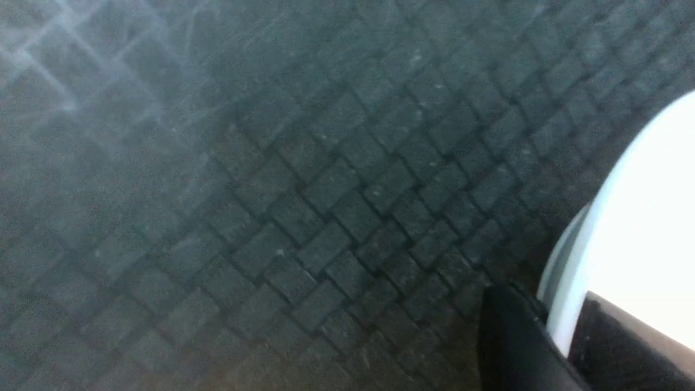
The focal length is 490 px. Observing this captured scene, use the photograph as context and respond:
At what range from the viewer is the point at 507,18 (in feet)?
0.380

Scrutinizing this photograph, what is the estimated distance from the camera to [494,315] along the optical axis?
0.102m

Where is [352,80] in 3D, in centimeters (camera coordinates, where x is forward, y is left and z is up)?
(10.6, -0.1, 2.6)

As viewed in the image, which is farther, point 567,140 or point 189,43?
point 567,140

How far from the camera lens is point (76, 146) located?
0.092 meters

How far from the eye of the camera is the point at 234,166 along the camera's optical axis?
10.3 cm

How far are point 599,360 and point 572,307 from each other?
0.011 m

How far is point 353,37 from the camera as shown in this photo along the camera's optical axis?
10.4 cm

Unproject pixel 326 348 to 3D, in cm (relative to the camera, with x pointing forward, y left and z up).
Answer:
(12.1, 0.6, -3.6)

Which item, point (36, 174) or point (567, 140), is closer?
point (36, 174)

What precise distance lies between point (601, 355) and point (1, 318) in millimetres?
116

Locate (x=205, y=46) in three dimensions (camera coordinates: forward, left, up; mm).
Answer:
(95, 28, 30)

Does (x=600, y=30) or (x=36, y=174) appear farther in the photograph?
(x=600, y=30)

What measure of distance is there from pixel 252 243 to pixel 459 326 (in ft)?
0.207

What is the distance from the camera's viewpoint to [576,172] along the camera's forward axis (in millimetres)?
135

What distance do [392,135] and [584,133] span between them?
0.057 meters

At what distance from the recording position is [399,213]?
0.390ft

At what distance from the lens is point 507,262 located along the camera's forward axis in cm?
13.5

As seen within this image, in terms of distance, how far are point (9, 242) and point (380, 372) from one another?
8.9cm

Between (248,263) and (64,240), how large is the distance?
36 mm

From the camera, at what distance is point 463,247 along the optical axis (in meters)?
0.128
